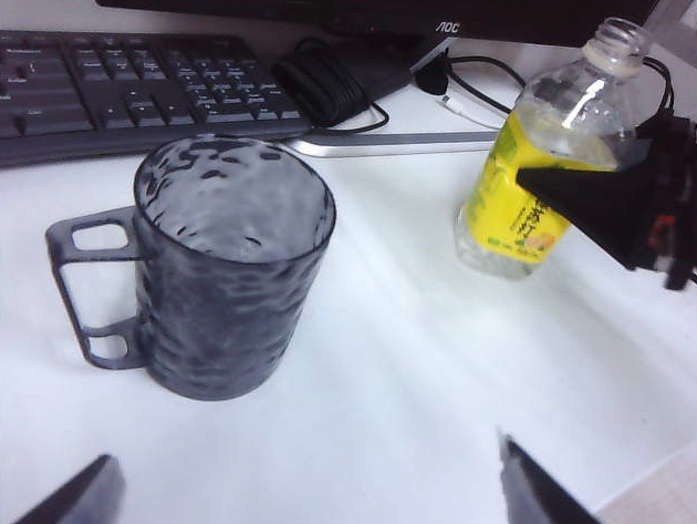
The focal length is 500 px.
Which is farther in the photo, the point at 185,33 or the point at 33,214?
the point at 185,33

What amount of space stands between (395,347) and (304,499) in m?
0.100

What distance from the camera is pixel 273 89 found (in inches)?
15.61

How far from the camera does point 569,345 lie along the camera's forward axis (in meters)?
0.335

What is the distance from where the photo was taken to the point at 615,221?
270 millimetres

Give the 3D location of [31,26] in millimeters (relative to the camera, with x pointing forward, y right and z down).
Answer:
(362, -226, -168)

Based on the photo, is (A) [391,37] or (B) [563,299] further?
(A) [391,37]

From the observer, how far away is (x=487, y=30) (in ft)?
1.492

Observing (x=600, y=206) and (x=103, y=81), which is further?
(x=103, y=81)

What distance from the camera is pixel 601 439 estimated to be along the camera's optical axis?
28.9cm

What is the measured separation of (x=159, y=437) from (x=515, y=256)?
0.246 m

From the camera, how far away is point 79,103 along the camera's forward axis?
31.8cm

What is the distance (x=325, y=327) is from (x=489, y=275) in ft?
0.463

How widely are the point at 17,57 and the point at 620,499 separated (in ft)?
1.461

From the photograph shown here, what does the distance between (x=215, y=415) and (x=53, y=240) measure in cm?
11.5

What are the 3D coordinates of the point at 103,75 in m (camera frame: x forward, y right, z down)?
(0.343, -0.165, -0.125)

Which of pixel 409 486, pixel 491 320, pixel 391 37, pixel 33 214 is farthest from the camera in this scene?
pixel 391 37

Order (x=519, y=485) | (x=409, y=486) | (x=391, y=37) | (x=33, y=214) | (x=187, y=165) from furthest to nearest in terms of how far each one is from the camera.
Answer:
(x=391, y=37), (x=33, y=214), (x=409, y=486), (x=187, y=165), (x=519, y=485)

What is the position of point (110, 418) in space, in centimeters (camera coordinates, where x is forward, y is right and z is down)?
(21.6, -10.1, 6.6)

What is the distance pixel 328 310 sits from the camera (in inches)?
11.49

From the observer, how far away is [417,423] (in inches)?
10.18

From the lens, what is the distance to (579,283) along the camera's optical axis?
0.388 meters

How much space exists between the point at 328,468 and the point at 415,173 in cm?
26.7
